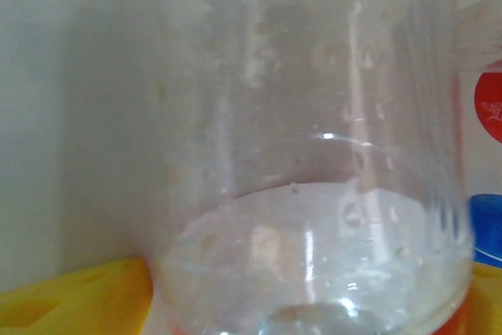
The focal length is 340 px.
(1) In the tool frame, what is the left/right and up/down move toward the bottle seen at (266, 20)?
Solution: 0.2 inches to the left / 2.5 inches up
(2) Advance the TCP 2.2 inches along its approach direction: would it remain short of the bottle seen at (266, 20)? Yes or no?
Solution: no
